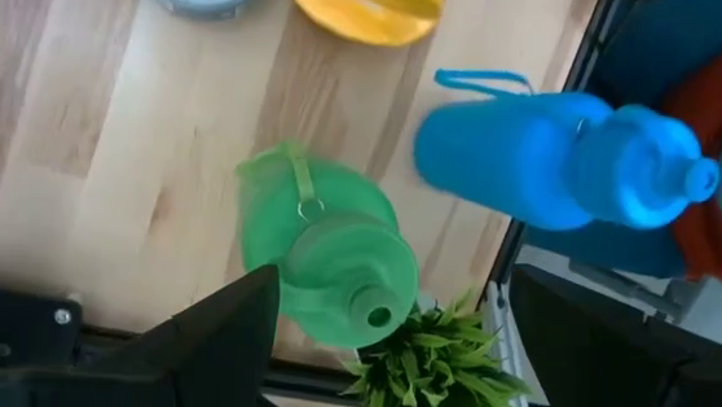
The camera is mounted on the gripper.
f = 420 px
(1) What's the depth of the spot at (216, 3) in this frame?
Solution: Approximately 25.6 cm
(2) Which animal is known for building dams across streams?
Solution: The beaver
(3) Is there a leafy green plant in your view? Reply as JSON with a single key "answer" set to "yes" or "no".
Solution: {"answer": "yes"}
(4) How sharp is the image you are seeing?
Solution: Slightly soft and blurry
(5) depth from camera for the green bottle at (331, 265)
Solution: Approximately 13.4 cm
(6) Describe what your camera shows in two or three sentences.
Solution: A green bottle and a blue bottle, both with loop straps, are near the middle and right of a light wooden surface with a dark edge. A leafy green plant sits at the bottom between dark gripper fingers, and parts of a yellow object and a greyish-blue object show at the top. Blue and reddish-orange items are partly visible off to the right.
